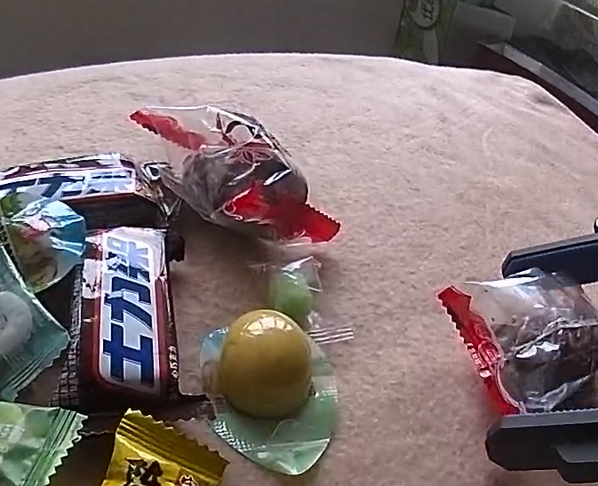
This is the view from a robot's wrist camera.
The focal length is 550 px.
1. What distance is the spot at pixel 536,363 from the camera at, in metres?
0.163
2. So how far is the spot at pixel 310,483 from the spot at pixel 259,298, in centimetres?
6.7
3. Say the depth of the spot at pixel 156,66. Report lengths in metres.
0.314
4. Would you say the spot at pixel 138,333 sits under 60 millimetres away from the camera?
no
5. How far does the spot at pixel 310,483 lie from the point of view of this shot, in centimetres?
13.1
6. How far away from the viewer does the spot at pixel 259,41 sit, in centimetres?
85.5
